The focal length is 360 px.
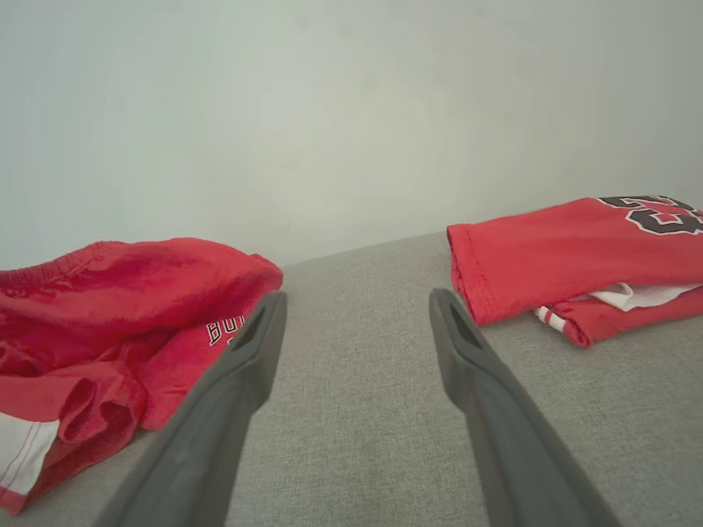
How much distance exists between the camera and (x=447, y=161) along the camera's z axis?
0.566m

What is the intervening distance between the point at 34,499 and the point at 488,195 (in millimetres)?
621

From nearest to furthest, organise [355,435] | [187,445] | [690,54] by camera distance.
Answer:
[187,445]
[355,435]
[690,54]

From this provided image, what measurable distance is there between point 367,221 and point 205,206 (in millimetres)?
267

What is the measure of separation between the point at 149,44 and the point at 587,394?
654 mm

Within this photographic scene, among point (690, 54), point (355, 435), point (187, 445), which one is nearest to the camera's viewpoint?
point (187, 445)

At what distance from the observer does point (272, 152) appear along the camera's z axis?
1.882ft

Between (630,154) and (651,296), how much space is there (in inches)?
17.27

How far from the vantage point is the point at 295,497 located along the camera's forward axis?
18.4 cm

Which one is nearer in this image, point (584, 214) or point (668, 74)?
point (584, 214)

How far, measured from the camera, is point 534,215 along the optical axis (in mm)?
342

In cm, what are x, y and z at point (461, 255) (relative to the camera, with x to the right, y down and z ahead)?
(9.7, -0.8, 31.4)

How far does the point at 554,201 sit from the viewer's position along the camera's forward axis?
583 mm

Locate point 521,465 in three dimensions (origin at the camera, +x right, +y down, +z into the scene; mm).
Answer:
(29, 34, 57)

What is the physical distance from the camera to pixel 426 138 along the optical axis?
0.554 metres

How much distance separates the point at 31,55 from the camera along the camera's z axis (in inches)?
21.04

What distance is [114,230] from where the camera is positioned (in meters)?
0.631

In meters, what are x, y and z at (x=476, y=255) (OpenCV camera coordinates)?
(0.107, -0.007, 0.306)

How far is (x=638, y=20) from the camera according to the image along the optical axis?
477 millimetres

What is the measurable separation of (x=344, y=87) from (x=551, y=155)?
332 mm

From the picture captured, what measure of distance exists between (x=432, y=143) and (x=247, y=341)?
0.529 metres

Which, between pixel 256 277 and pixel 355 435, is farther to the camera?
pixel 256 277

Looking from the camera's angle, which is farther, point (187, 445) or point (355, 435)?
point (355, 435)
